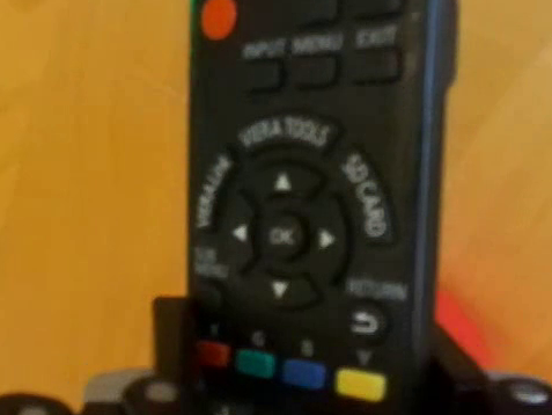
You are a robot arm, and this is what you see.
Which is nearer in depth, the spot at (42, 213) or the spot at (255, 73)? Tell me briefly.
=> Going with the spot at (255, 73).
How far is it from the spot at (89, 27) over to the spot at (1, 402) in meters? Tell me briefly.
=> Straight line: 0.195 m.
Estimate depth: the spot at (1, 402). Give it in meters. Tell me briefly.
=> It's about 0.116 m away.
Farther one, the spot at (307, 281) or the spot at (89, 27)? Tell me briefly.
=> I'd go with the spot at (89, 27).
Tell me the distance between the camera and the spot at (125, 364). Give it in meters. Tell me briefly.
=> It's roughly 0.367 m from the lens.
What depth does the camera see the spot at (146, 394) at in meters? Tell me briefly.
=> 0.123 m.
